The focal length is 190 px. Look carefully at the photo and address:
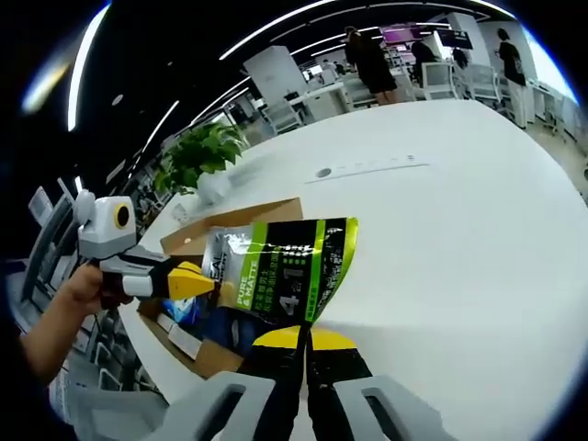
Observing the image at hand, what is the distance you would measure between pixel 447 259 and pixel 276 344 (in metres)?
0.224

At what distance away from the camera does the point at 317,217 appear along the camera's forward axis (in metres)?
0.359

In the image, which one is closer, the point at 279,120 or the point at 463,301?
the point at 463,301

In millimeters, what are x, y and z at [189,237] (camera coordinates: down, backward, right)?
(3, -435, -287)

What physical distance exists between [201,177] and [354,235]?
659 mm

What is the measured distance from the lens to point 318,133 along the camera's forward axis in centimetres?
73.4

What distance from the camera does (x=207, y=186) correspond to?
25.37 inches

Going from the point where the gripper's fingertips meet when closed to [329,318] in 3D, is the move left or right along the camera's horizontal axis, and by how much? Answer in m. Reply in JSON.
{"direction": "right", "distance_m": 0.021}

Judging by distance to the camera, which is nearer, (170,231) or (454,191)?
(454,191)

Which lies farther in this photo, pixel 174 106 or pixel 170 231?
pixel 174 106

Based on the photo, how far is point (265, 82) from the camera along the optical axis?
402.1 cm

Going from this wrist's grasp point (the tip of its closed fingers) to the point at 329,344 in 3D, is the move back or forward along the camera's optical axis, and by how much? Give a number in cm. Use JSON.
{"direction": "back", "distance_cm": 4.5}

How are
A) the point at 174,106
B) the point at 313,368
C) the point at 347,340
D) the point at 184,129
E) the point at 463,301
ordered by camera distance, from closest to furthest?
the point at 313,368 < the point at 347,340 < the point at 463,301 < the point at 174,106 < the point at 184,129

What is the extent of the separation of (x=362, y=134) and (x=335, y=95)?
2.730m

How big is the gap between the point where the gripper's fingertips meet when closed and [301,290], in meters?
0.022

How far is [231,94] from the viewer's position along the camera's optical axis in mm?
4283

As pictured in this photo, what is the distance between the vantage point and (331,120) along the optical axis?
2.672ft

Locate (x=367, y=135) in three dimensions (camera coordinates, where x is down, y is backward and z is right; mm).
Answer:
(-314, -525, 203)

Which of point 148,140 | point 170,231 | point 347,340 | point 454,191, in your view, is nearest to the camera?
point 347,340

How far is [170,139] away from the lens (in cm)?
439.9

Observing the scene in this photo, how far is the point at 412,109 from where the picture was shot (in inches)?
22.11

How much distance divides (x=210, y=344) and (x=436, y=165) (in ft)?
1.522

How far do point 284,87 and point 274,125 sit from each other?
8.063ft

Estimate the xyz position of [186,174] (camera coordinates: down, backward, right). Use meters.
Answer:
(-0.198, -0.516, -0.372)

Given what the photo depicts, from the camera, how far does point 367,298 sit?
0.704 feet

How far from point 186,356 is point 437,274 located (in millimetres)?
329

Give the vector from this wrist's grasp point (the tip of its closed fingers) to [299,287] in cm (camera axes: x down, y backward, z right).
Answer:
(-2.0, -0.2, -1.4)
